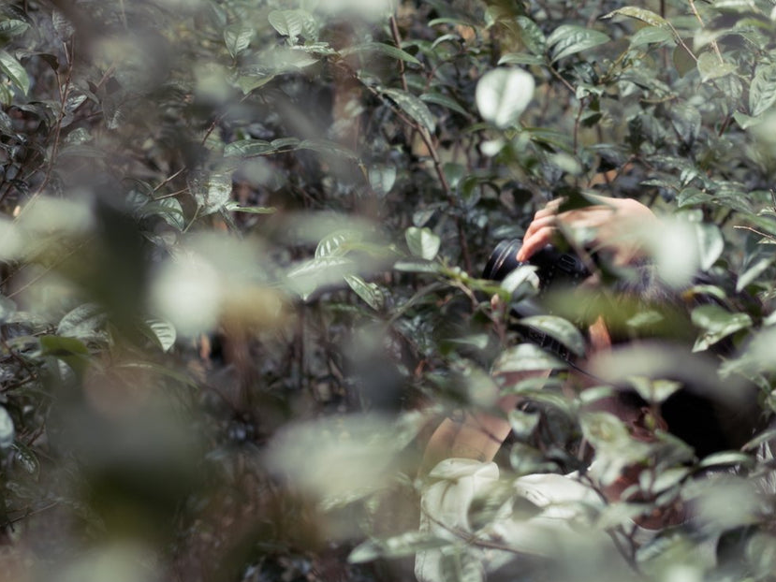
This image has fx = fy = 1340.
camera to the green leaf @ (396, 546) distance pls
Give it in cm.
Around 103.8 centimeters.

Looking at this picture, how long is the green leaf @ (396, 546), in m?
Around 0.079 meters.

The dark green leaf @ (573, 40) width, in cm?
Around 3.3 centimeters.

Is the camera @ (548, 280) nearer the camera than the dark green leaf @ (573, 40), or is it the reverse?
The camera.

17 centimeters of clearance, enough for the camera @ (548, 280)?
Yes.

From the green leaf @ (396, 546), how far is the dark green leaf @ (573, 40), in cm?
Around 70.3 centimeters.

